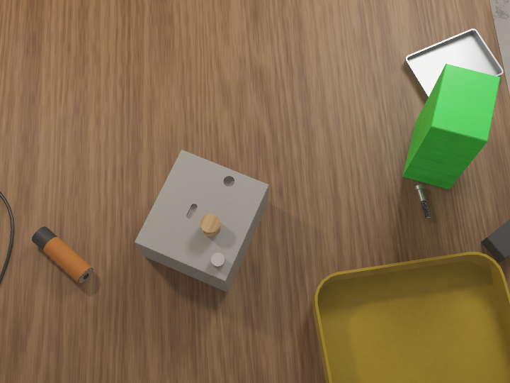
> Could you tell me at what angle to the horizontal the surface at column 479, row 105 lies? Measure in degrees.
Approximately 0 deg.
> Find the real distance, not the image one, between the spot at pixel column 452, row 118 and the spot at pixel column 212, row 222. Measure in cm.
Approximately 25 cm.
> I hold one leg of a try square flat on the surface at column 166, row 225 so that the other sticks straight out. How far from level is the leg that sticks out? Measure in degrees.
Approximately 90 deg.
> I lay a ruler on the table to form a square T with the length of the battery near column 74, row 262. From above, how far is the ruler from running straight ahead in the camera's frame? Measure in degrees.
Approximately 40 deg.
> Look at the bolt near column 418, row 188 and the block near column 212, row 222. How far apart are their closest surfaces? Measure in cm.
Approximately 16 cm.
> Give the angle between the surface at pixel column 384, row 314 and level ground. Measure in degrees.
Approximately 0 deg.
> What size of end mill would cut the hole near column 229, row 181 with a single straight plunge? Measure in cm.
Approximately 1 cm.
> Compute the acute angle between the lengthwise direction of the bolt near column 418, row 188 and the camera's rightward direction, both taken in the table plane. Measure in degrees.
Approximately 79 deg.
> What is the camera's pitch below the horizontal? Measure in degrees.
Approximately 70 deg.
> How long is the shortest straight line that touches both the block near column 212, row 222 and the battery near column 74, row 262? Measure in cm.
Approximately 5 cm.
